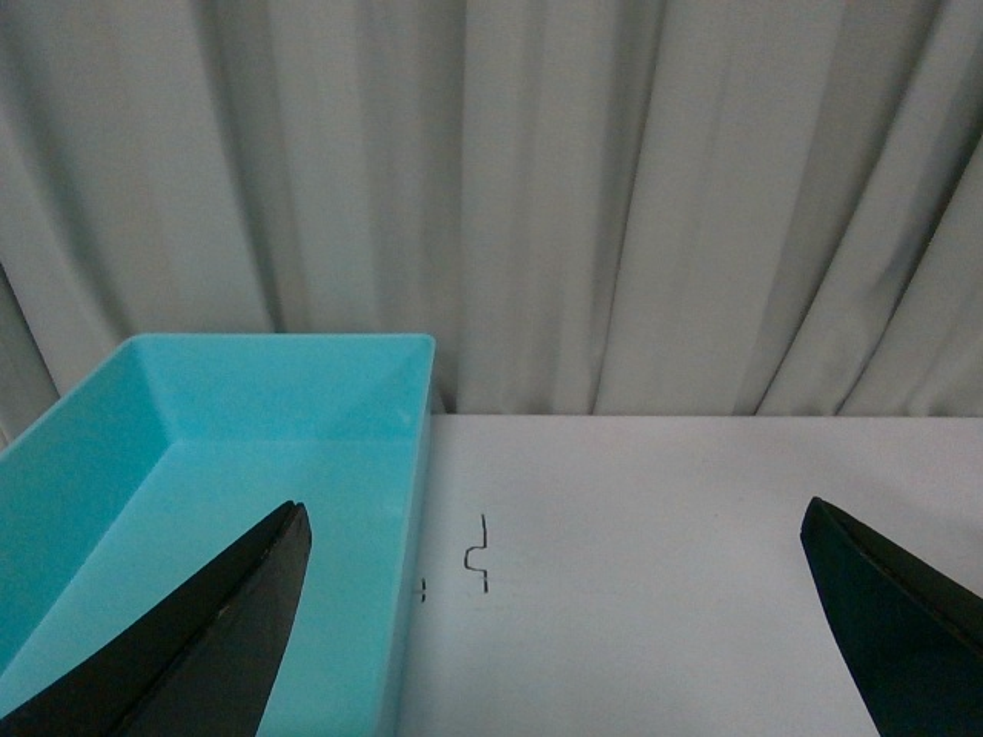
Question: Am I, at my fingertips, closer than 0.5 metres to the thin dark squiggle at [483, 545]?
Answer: yes

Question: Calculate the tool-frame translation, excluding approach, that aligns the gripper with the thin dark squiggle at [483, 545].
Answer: 0.014 metres to the left, then 0.248 metres down

